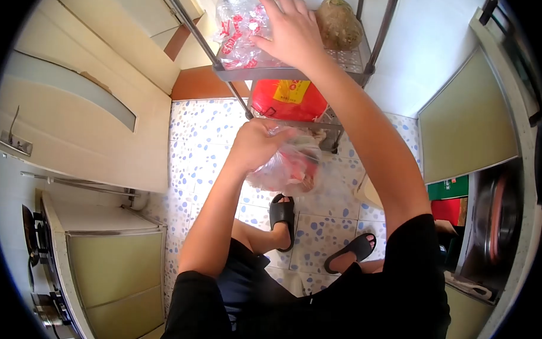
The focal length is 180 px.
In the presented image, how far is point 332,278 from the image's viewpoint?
0.762 metres

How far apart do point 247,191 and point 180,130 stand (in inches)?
24.84

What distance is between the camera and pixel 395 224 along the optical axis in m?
0.206

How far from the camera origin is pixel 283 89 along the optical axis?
2.087 feet

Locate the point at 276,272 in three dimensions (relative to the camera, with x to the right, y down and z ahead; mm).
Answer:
(26, 510, 805)

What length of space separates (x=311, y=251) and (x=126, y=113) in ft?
3.944

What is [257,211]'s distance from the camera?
908 millimetres

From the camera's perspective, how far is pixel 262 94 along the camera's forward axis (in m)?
0.619

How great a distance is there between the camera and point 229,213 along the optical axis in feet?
1.012

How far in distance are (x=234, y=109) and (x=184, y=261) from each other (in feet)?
3.049

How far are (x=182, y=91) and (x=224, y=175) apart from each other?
1174 millimetres

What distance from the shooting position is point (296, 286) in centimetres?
71.2

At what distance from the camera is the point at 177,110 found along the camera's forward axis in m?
1.125

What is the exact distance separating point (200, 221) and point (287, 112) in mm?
467

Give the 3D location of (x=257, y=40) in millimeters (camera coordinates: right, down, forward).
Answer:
(-23, -225, 262)

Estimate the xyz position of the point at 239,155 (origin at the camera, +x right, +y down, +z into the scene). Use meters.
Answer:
(-0.053, -0.023, 0.299)

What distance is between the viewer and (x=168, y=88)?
1.103 meters
